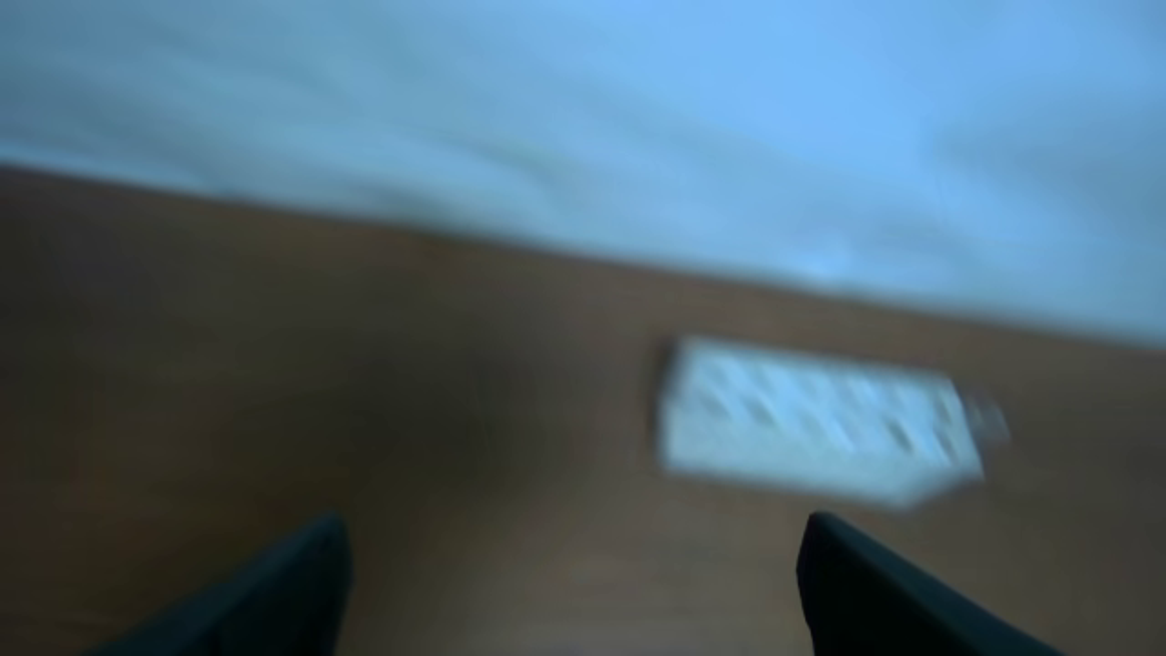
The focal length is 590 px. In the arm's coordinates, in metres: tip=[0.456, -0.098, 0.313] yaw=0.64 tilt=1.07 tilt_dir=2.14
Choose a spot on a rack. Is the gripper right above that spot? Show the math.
Rack: at (811, 423)
Spot straight below the gripper: below the picture
Gap right in the picture ≈ 0.164 m
Gap up in the picture ≈ 0.142 m
Picture right, in the arm's axes = (cos(yaw), sin(yaw)) = (cos(0.64), sin(0.64)) = (0.802, 0.597)
Picture up, in the arm's axes = (-sin(yaw), cos(yaw)) = (-0.597, 0.802)
Move = gap right * picture right + gap up * picture up = 0.164 * (0.802, 0.597) + 0.142 * (-0.597, 0.802) = (0.047, 0.212) m
Target = tip + move = (0.456, -0.098) + (0.047, 0.212) = (0.503, 0.114) m
Length of the move = sqrt(0.047^2 + 0.212^2) = 0.217 m
Lined up (within 0.02 m)? 0.217 >= 0.02, so no
